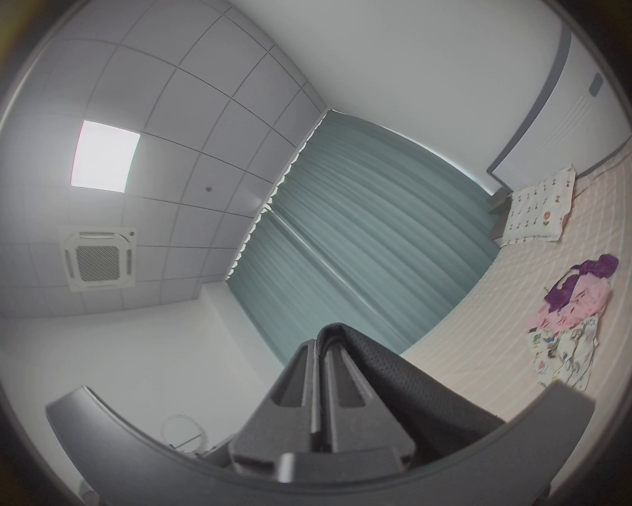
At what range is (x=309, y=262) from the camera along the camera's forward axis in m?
2.113

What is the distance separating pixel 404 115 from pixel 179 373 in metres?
3.869

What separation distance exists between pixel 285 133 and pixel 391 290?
87.95 inches

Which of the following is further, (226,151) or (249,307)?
(249,307)

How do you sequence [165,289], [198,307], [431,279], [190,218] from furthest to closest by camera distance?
[198,307], [165,289], [190,218], [431,279]

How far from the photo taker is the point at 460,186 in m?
1.308

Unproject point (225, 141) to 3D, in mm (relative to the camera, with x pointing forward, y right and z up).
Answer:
(1465, -940, 1171)

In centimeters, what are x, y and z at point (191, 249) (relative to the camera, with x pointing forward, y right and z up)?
(204.4, -171.3, 5.7)

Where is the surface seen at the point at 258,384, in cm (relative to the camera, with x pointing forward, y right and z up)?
(196.6, -80.0, -183.0)

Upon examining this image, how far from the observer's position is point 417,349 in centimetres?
110.6

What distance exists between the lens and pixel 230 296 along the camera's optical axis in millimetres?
2808

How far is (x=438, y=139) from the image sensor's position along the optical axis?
1.156 m

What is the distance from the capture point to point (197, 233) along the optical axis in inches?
77.12

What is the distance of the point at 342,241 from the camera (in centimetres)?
191.3

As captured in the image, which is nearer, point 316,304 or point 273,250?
point 316,304

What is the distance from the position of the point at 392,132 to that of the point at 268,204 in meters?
1.920

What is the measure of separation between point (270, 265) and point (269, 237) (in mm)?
412

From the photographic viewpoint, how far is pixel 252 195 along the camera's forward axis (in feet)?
7.321

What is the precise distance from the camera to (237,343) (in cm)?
222.3

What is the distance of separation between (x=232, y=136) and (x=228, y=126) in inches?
4.94

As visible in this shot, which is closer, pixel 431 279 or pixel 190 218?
pixel 431 279

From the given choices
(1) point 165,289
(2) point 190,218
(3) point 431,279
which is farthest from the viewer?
(1) point 165,289

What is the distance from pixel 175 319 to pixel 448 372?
3280 millimetres
